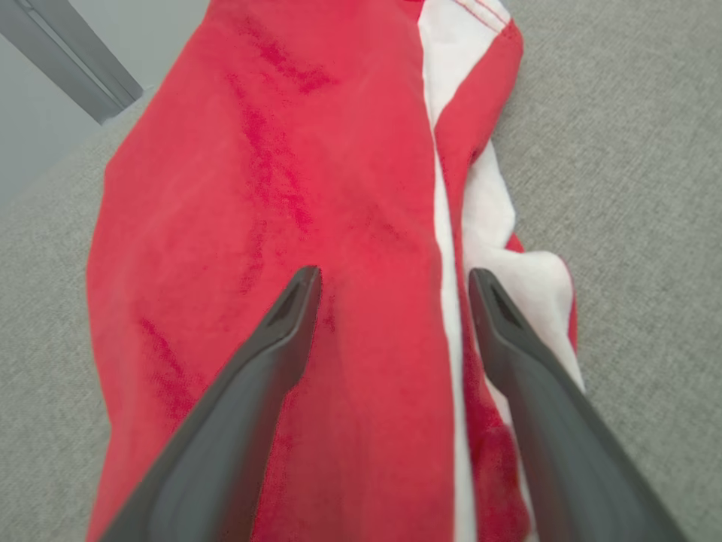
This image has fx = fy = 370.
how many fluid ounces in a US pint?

There are 16 US fluid ounces in a US pint.

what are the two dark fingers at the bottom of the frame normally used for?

They are normally used to grip and hold objects.

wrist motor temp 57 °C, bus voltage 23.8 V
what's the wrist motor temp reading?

The wrist motor temperature is 57 °C.

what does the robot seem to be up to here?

It seems to be positioning its gripper to grasp or handle some fabric.

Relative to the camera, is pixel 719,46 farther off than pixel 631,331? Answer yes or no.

yes

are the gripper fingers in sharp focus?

No, they're blurry, especially nearer the camera.

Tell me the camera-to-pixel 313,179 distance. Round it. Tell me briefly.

In camera coordinates, pixel 313,179 has a depth of 13 centimeters.

